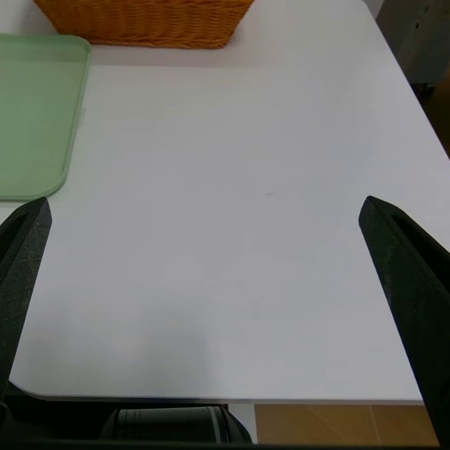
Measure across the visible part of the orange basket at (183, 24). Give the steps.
Physical size ≈ 23.1 cm
Edges: (52, 24), (237, 24)
Size in the image = 237 − 52 = 185 px
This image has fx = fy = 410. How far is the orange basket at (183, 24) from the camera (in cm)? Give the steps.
Depth = focal length × physical size ÷ size in the image = 410 × 23.1 ÷ 185 = 51.2 cm
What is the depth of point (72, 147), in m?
0.417
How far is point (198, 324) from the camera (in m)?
0.316
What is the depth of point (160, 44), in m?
0.528
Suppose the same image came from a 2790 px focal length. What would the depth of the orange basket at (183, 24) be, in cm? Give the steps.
Depth = focal length × physical size ÷ size in the image = 2790 × 23.1 ÷ 185 = 348.4 cm
